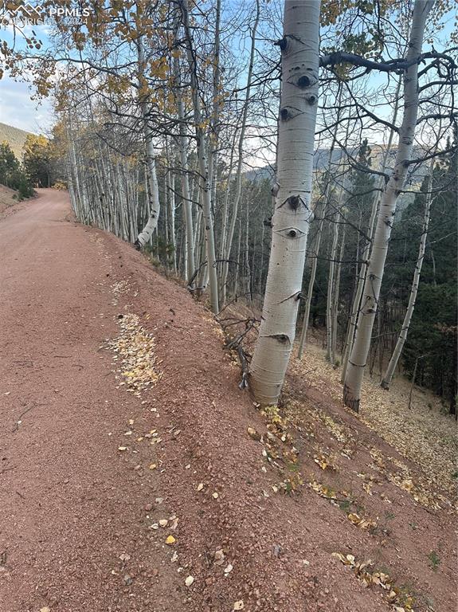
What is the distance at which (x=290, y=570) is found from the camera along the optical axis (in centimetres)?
187

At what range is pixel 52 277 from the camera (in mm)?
7578

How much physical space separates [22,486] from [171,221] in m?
13.1

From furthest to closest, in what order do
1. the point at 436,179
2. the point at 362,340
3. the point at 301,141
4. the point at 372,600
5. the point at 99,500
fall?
the point at 436,179 → the point at 362,340 → the point at 301,141 → the point at 99,500 → the point at 372,600

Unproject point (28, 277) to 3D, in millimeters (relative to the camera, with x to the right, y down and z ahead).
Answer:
(-4616, -650, 7621)

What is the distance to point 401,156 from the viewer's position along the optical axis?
16.6ft

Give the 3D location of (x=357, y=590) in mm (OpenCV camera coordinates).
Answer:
(736, 1635, 1902)

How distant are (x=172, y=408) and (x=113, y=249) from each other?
8.33 meters

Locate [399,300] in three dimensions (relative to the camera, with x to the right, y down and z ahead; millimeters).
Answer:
(11132, -390, 21641)

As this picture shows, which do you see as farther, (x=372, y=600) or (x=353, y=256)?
(x=353, y=256)

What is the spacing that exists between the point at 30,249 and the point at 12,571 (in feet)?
35.2

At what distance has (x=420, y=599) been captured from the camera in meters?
2.19

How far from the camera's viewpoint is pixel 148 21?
327 cm

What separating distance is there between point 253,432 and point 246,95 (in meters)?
8.26

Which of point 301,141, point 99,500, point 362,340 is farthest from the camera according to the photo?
point 362,340

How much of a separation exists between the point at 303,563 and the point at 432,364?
17.9 meters

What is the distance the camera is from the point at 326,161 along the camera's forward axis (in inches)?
472

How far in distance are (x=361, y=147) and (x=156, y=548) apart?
25.7ft

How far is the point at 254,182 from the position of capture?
1756 cm

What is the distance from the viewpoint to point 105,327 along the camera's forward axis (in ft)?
17.4

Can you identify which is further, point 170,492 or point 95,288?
point 95,288

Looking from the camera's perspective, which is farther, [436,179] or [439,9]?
[436,179]

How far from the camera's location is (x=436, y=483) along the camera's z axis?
16.5 feet
